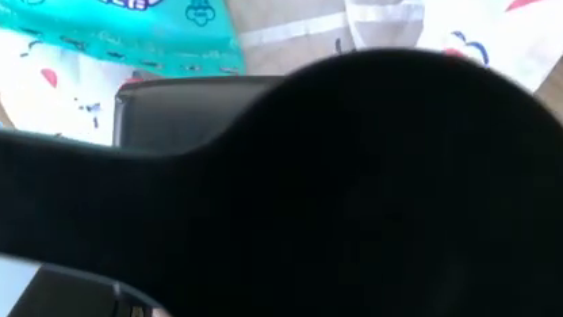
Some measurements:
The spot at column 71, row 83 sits 20.6 cm from the camera.
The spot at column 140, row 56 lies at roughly 21.9 cm from the camera.
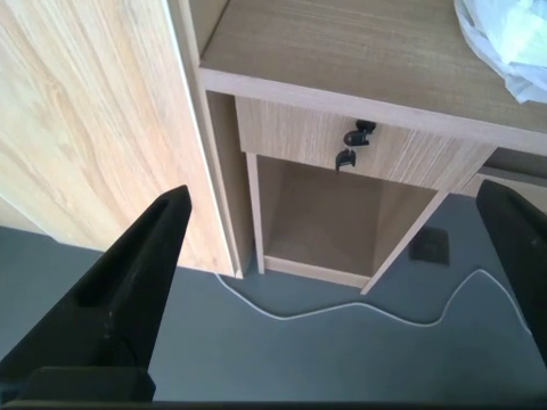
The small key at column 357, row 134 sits 38.6 cm from the camera.
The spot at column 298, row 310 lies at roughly 89.3 cm from the camera.
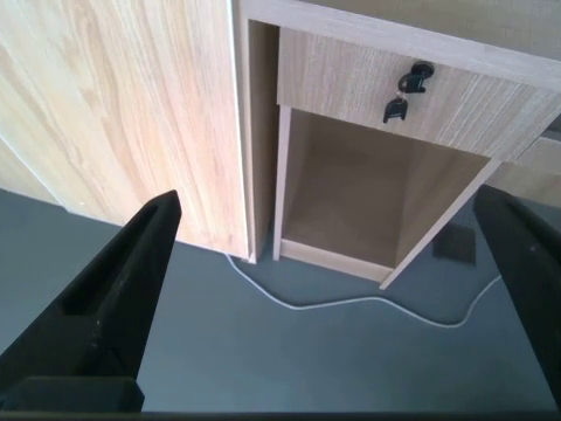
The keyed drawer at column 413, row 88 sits 36.4 cm from the camera.
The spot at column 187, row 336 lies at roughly 80.9 cm from the camera.
